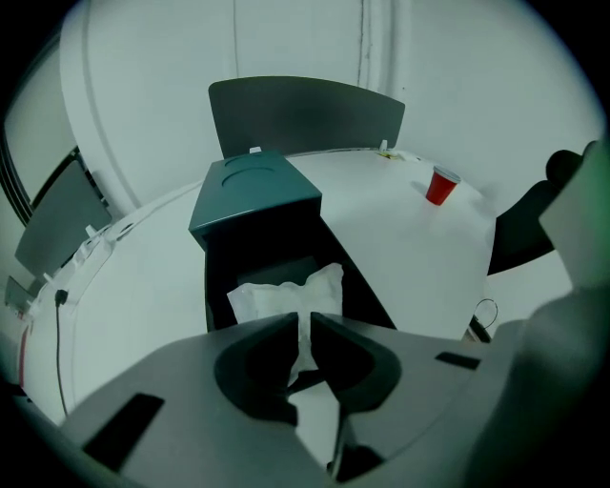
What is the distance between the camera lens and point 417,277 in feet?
0.531

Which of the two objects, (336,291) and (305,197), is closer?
(336,291)

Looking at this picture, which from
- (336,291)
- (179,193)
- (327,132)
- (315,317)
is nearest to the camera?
(315,317)

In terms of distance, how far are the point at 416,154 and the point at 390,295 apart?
94.9cm

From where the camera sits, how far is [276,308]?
122mm

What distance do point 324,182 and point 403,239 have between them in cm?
21.3

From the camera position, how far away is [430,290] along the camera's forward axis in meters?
0.150

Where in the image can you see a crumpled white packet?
(286, 289)

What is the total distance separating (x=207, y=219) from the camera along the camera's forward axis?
132mm

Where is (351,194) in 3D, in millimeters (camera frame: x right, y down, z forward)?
(97, -104, 287)

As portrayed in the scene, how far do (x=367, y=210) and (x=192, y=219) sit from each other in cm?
27.1

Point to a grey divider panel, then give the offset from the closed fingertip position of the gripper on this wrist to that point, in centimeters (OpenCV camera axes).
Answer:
[305, 114], offset (-0.7, -45.3, 24.7)

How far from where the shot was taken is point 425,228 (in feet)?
0.741

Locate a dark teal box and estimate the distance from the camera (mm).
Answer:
(254, 195), 158 mm

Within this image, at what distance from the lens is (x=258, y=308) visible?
0.123 m

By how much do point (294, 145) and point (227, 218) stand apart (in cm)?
41.7

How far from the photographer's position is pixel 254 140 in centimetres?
35.2

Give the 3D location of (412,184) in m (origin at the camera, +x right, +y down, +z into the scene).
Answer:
(0.316, -0.176, 0.349)

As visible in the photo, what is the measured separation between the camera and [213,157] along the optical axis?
39.8 centimetres

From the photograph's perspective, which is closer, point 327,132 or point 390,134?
point 327,132

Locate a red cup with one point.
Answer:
[440,185]
